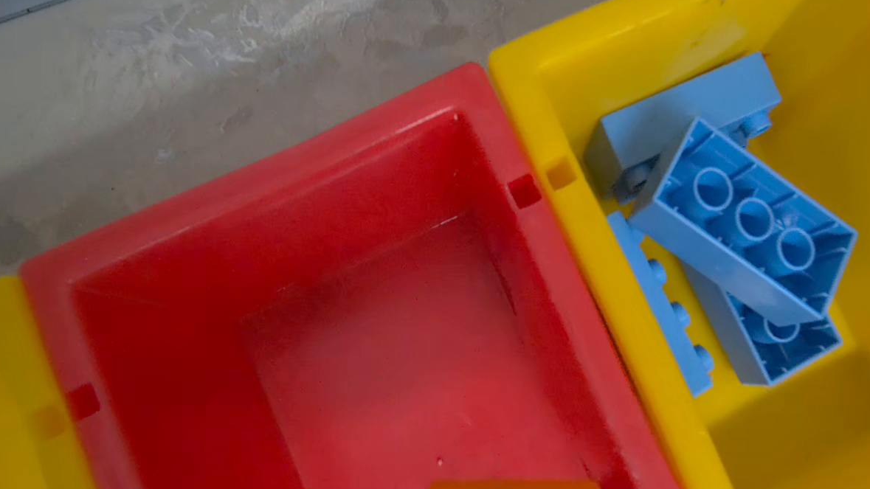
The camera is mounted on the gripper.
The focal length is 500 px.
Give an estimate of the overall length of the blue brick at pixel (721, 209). 2.6 inches
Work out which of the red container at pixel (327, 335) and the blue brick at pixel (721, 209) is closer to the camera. the blue brick
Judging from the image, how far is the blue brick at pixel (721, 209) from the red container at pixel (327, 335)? 5.7 inches
